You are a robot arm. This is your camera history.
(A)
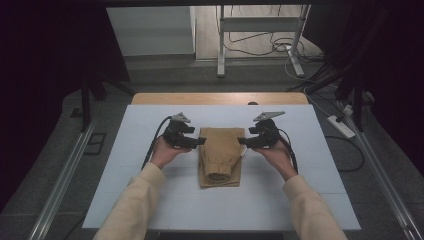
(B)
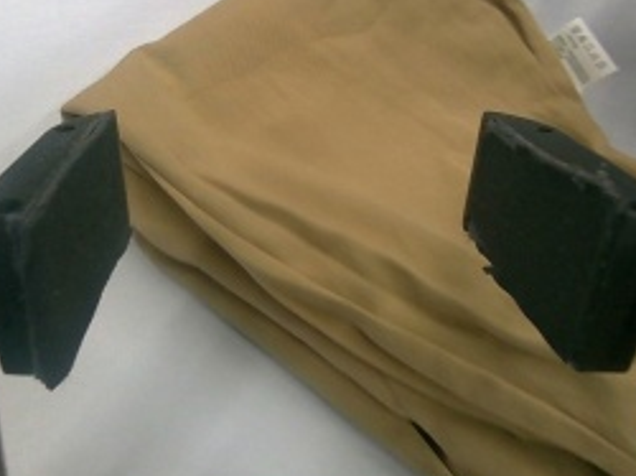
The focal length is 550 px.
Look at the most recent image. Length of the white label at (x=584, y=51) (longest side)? Roughly 2.7 centimeters
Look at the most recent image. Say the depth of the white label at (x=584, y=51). Roughly 21.4 centimeters
